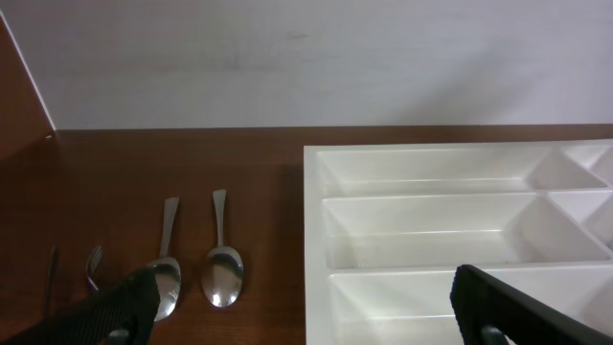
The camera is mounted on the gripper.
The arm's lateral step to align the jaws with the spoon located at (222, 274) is 8.1 cm left.
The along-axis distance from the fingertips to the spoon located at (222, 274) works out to 15.2 cm.
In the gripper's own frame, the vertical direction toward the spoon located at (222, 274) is down.
